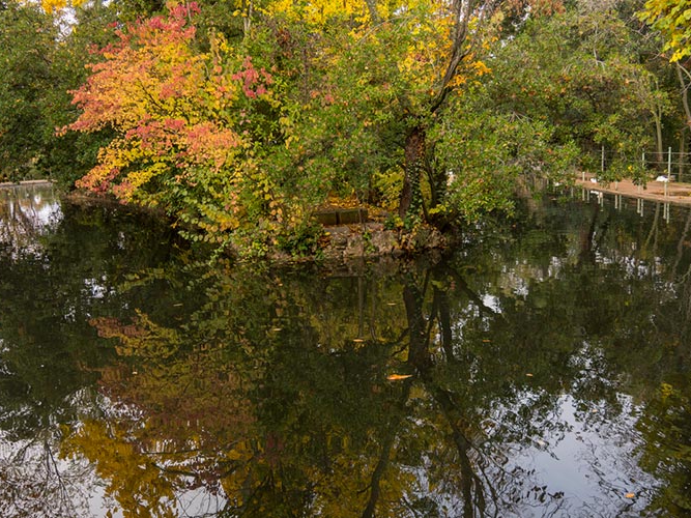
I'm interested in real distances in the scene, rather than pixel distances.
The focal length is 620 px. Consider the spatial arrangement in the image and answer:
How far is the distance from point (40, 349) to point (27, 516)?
12.5ft

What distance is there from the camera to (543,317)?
25.4 feet

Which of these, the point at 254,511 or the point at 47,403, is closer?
the point at 254,511

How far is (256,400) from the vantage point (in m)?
5.68

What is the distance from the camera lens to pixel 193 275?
11850 mm

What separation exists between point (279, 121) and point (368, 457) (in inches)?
325

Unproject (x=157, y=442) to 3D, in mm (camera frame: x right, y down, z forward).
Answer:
(-1488, 1461, 4996)

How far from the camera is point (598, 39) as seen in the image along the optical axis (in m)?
21.6

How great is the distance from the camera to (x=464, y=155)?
36.9ft

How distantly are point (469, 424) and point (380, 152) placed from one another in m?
7.93

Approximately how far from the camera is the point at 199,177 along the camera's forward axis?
11257 millimetres

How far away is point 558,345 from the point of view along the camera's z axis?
22.0ft

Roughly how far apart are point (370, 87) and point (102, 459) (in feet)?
25.4

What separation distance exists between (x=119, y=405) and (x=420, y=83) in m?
7.92

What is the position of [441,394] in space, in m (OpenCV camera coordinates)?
(0.87, 1.21, 5.57)

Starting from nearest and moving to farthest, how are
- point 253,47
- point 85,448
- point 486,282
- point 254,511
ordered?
1. point 254,511
2. point 85,448
3. point 486,282
4. point 253,47

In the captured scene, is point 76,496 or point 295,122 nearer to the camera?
point 76,496

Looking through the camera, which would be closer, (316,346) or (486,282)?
(316,346)

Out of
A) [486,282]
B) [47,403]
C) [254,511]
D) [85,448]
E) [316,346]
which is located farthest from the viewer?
[486,282]

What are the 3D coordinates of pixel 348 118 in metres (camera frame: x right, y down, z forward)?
(0.06, -2.46, 10.92)

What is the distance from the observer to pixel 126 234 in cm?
1878

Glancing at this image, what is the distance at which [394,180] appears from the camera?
13889 mm

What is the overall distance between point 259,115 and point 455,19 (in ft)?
13.1
